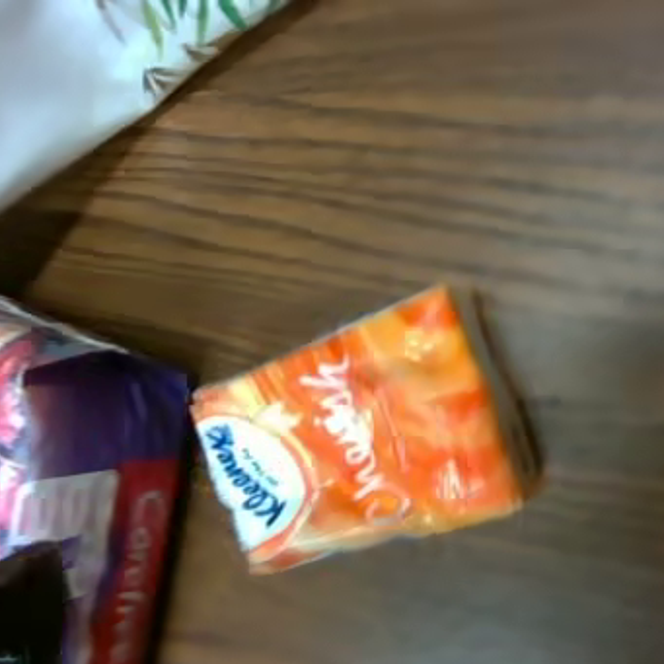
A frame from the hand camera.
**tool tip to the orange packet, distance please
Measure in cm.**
5.1

